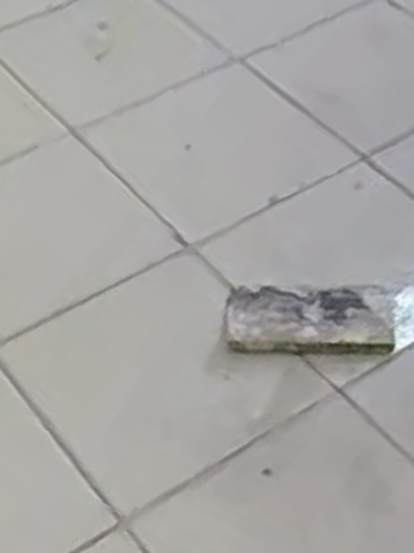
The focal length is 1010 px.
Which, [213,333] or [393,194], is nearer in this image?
[213,333]

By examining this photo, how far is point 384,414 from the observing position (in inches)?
44.96

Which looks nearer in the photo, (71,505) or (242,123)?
(71,505)

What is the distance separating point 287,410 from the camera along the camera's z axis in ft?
3.787

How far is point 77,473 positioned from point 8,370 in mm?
167

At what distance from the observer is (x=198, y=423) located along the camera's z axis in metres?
1.151

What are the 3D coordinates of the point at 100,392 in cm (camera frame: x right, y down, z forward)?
(-12.3, 13.4, 115.8)

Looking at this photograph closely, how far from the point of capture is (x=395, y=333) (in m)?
1.196

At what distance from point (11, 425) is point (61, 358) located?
0.102 m

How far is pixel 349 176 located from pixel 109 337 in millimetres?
429

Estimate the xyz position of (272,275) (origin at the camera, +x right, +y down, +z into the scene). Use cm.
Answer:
(9.1, 0.0, 139.8)

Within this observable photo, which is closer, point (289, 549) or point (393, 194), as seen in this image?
point (289, 549)

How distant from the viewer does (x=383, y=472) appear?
107.2 cm

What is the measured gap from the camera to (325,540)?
3.312ft

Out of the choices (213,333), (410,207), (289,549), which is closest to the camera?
(289,549)

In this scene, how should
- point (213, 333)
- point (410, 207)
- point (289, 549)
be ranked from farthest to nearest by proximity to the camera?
point (410, 207), point (213, 333), point (289, 549)

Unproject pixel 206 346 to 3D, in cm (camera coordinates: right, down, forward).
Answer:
(-0.1, 8.3, 119.1)

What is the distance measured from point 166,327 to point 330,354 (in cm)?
19.5

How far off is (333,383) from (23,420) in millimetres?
359

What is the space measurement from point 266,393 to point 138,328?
0.554ft

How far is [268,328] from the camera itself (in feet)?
3.956

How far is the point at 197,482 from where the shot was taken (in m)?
1.063

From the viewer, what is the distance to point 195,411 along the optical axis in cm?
115.4
